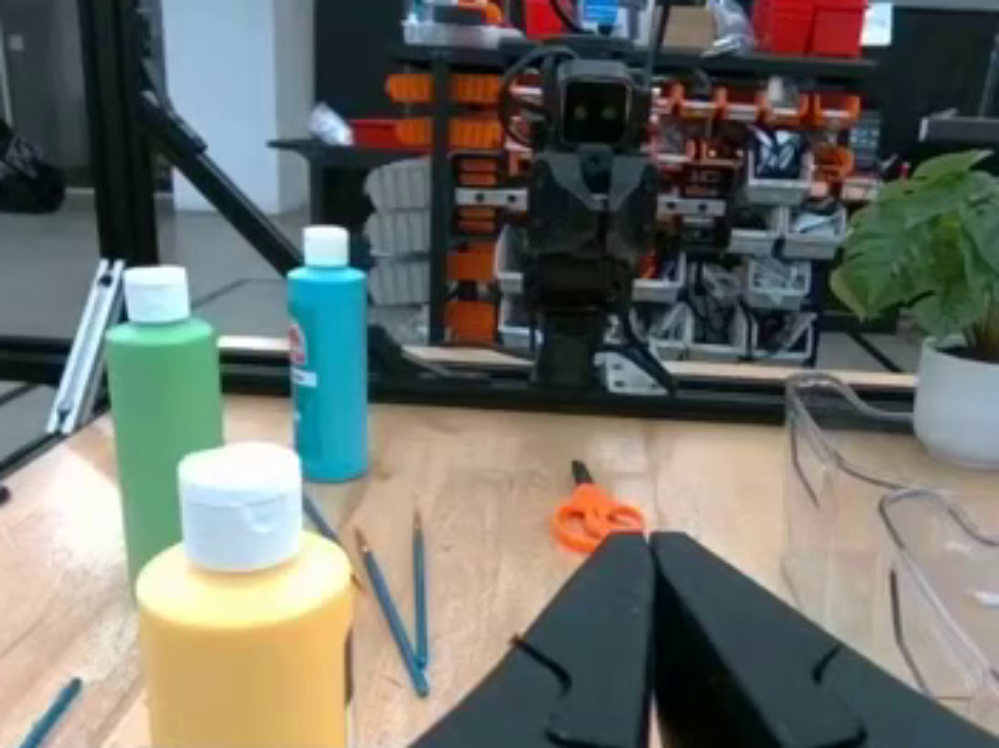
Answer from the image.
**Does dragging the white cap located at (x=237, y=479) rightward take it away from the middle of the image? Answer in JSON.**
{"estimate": "no"}

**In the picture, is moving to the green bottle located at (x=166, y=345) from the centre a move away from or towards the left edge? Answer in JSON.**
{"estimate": "towards"}

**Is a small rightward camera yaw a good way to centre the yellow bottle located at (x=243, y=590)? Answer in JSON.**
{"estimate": "no"}

